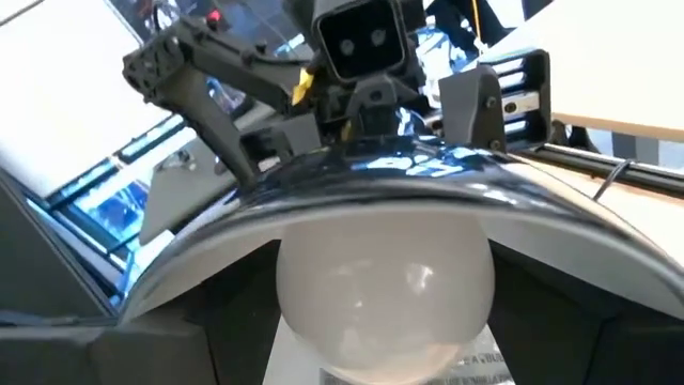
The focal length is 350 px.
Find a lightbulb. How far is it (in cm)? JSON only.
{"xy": [386, 273], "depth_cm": 8.2}
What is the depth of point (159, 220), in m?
0.85
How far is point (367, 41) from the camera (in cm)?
17.7
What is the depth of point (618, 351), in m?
0.05
